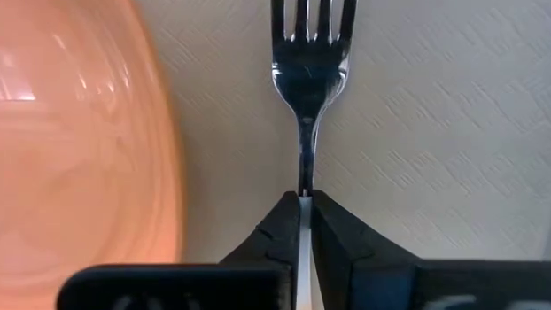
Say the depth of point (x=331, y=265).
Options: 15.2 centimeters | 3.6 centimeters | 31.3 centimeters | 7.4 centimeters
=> 7.4 centimeters
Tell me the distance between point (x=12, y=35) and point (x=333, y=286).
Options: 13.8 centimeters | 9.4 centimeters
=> 13.8 centimeters
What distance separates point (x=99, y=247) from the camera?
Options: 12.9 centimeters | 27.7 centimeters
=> 12.9 centimeters
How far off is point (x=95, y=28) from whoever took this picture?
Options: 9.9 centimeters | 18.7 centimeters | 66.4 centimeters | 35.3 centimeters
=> 9.9 centimeters
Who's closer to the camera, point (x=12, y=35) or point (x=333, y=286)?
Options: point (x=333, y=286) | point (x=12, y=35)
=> point (x=333, y=286)
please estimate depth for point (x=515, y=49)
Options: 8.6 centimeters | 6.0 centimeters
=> 8.6 centimeters
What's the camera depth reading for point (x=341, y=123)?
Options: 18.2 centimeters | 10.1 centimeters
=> 10.1 centimeters
